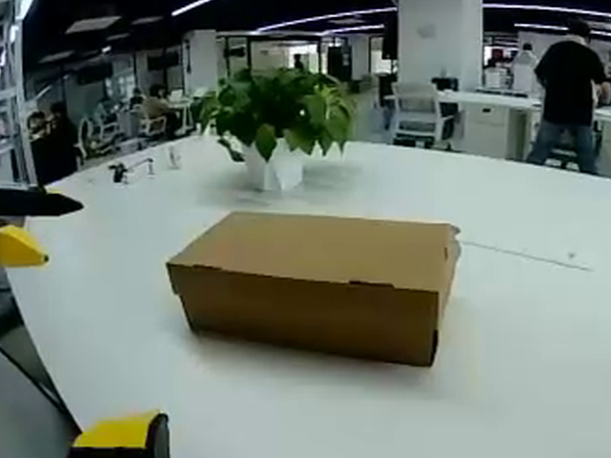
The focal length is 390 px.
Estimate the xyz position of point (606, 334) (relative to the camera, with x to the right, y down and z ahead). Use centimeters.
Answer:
(33.3, 12.0, 33.5)

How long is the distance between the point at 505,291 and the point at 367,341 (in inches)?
8.43

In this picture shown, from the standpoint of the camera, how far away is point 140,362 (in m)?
0.411

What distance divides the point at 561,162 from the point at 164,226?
296.3cm

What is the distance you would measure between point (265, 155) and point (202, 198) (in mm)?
248

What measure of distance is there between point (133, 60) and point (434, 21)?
16.361ft

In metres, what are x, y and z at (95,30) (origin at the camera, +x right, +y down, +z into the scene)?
(-3.739, -3.275, 5.359)

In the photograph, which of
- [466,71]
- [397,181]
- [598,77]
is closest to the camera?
[397,181]

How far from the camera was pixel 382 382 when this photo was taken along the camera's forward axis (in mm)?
346

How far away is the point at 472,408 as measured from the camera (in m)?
0.295

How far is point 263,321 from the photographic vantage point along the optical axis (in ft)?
1.344

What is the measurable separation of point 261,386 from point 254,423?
0.048 meters

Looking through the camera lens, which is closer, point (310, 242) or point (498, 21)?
point (310, 242)

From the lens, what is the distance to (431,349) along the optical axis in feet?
1.129

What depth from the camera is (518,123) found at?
3.010 metres

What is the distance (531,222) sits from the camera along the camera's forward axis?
63.8 centimetres

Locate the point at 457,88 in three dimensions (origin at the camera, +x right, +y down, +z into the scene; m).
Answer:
(2.073, -2.045, 5.044)

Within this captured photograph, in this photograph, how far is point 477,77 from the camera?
5.263 m

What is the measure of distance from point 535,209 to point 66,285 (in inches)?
35.73

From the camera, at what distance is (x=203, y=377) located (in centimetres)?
38.1

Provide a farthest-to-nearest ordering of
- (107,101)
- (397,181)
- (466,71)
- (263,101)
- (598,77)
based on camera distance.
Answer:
1. (107,101)
2. (466,71)
3. (598,77)
4. (397,181)
5. (263,101)

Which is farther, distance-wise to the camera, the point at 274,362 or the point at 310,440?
the point at 274,362

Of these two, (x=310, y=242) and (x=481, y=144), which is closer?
(x=310, y=242)
